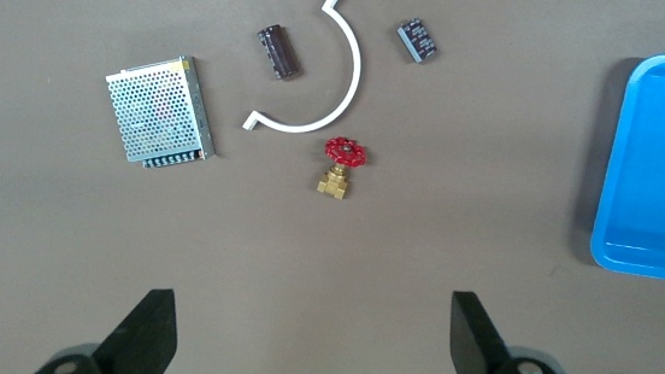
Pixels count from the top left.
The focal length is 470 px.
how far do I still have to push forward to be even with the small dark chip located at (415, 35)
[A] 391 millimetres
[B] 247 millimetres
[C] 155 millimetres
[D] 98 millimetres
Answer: A
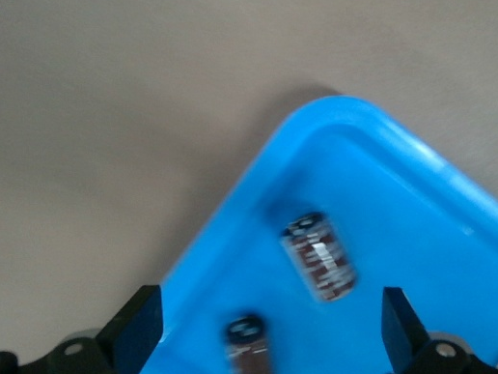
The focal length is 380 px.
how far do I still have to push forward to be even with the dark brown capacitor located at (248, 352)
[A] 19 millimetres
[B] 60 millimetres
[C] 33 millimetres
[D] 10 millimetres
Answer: B
